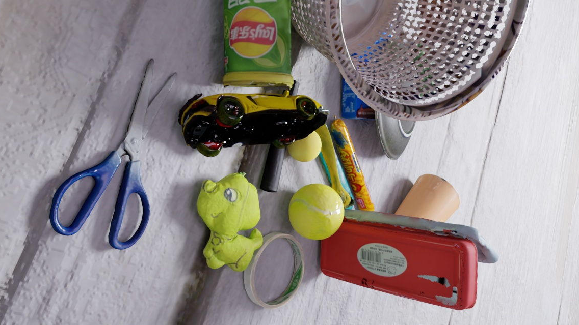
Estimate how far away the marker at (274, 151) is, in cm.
53.1
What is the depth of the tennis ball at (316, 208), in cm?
54.7
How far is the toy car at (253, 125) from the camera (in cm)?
46.7
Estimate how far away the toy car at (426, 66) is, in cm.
75.7
